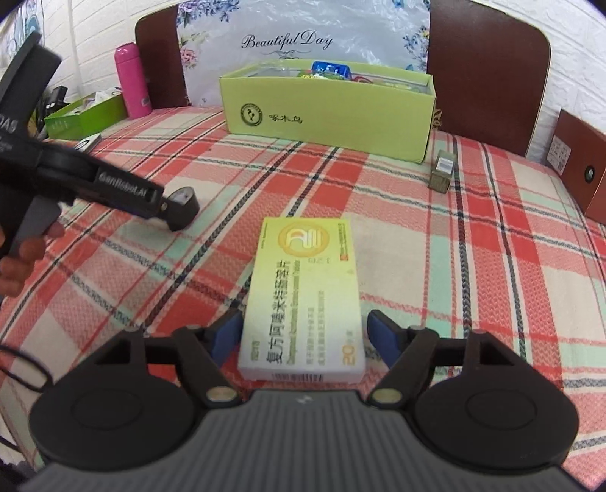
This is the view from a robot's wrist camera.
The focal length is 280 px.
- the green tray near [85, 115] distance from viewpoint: 0.436 m
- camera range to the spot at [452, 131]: 0.399 m
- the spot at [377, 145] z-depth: 0.315 m
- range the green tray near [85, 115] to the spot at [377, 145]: 0.612 m
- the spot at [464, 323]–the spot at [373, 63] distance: 0.404 m
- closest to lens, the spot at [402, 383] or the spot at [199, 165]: The spot at [402, 383]
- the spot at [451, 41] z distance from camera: 0.299 m
